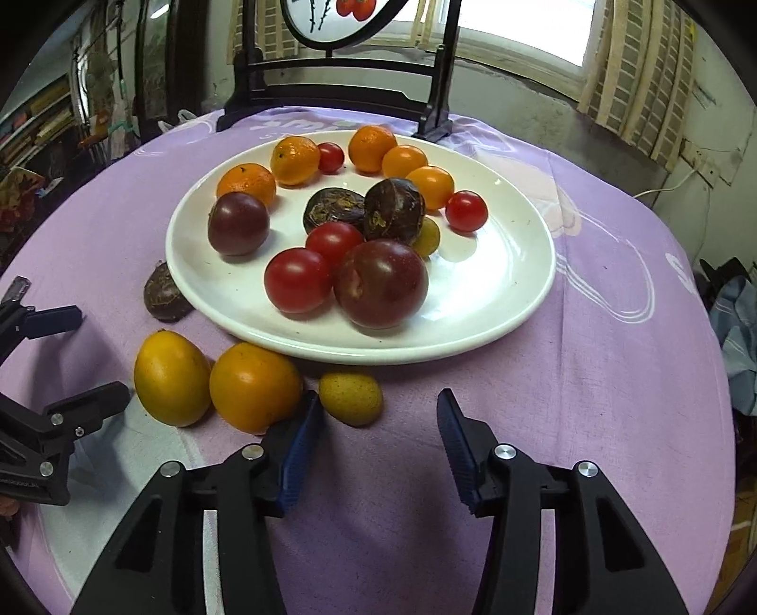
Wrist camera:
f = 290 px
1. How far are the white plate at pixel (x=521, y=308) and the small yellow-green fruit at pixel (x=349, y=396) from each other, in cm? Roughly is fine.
Around 9 cm
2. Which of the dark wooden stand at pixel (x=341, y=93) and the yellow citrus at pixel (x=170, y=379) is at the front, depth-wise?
The yellow citrus
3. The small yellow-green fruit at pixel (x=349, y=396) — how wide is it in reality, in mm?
Around 26 mm
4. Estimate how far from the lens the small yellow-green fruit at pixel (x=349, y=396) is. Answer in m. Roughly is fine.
Around 0.11 m
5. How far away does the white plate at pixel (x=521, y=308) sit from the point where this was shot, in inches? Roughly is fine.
Around 5 in
